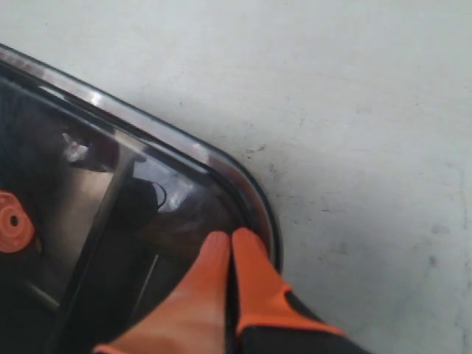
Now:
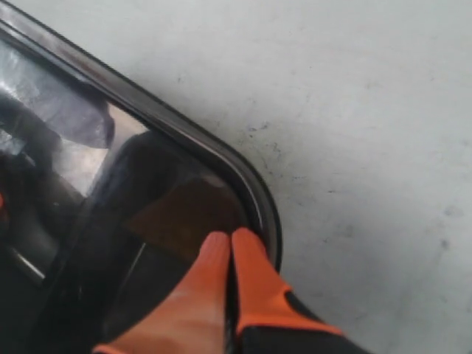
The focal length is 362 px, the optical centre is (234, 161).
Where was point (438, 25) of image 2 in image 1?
[422, 55]
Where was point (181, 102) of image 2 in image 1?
[182, 125]
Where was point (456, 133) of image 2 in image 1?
[441, 156]
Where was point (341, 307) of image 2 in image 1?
[336, 323]
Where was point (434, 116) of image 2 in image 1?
[420, 140]
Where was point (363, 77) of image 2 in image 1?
[353, 103]
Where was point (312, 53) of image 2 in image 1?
[305, 80]
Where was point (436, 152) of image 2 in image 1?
[423, 173]
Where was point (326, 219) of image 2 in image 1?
[320, 237]
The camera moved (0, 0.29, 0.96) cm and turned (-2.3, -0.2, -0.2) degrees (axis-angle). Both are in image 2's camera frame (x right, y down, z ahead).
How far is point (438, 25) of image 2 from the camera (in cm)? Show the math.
Same point in image 1: (422, 55)
Lens distortion: small
Corrected for the turn = (422, 55) rotated by (2.3, 0.2, 0.2) degrees = (426, 39)
Parallax in y = 39 - 25 = 14 px
Pixels from centre = 39 - 161 = -122 px
Depth = (focal length * move down - pixels from centre * move ahead) / parallax = (362 * 0.29 - (-122) * 0.96) / 14 = (104.98 - (-117.12)) / 14 = 222.1 / 14 = 15.9 cm
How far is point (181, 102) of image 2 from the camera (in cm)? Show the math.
Same point in image 1: (182, 125)
Lens distortion: small
Corrected for the turn = (182, 125) rotated by (2.3, 0.2, 0.2) degrees = (183, 110)
Parallax in y = 110 - 102 = 8 px, too small to triangulate
Depth by eye ~ 20.1 cm
